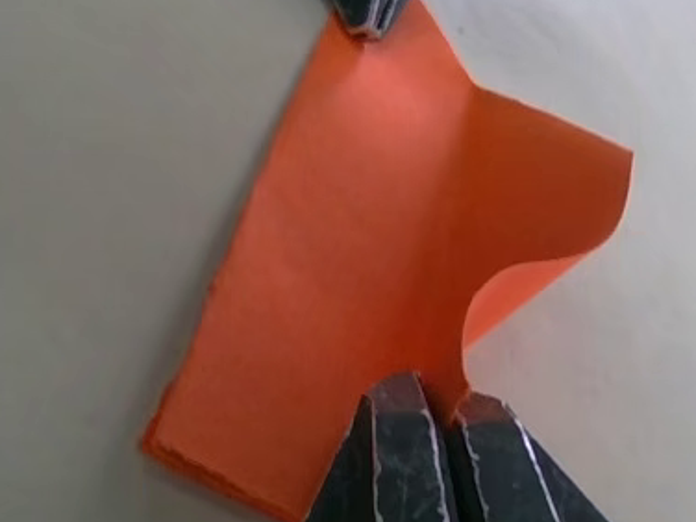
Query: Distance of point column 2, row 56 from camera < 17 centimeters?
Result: yes
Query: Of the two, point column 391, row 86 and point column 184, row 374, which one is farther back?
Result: point column 391, row 86
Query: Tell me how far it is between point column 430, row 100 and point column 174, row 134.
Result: about 6.3 centimeters
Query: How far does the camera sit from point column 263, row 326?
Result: about 10.6 centimeters
